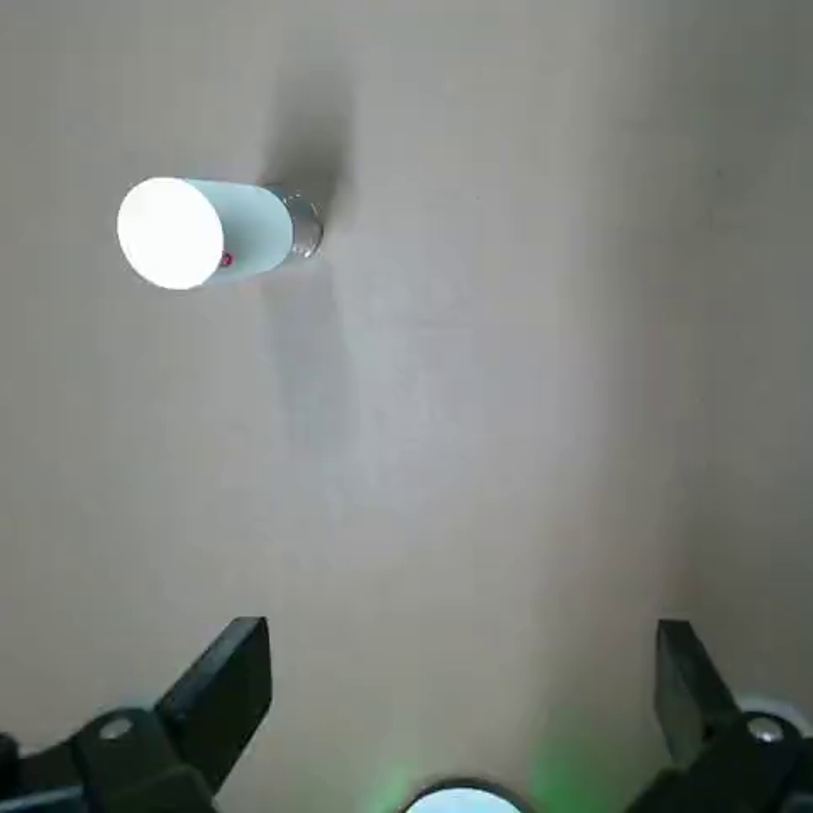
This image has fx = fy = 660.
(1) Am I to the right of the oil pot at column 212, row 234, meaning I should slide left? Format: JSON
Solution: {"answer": true}
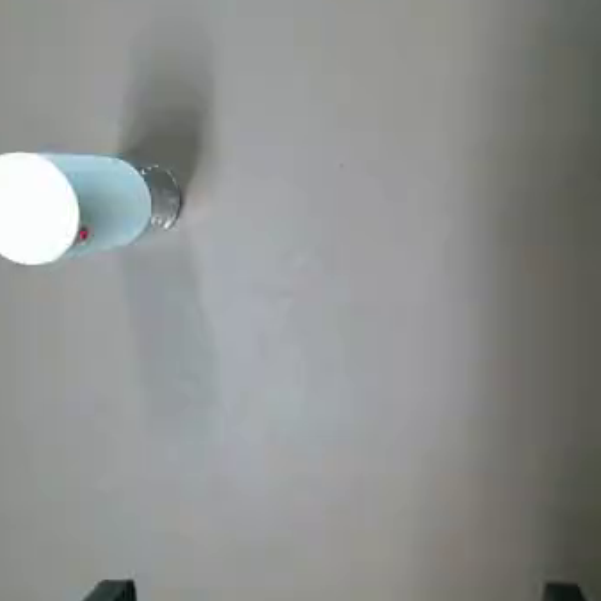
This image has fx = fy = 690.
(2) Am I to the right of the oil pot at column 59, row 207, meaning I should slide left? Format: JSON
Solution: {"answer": true}
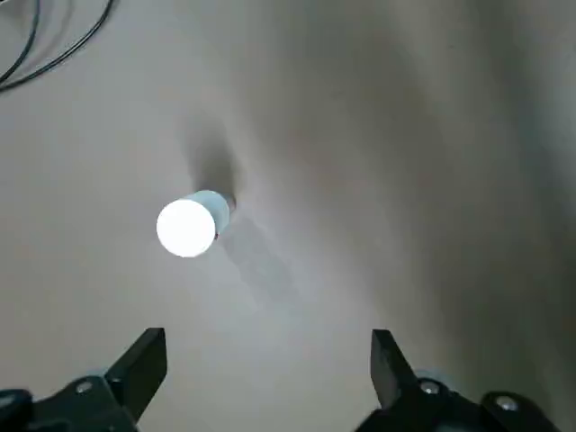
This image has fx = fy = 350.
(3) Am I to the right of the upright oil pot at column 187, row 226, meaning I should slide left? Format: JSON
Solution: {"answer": true}
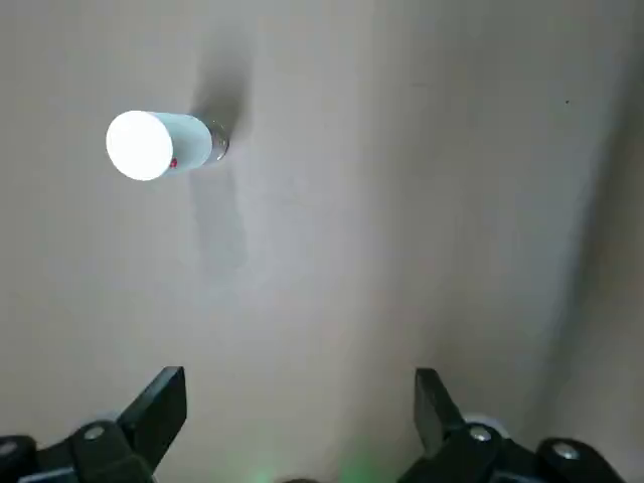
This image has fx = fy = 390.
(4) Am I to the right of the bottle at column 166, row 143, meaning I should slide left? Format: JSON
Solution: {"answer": true}
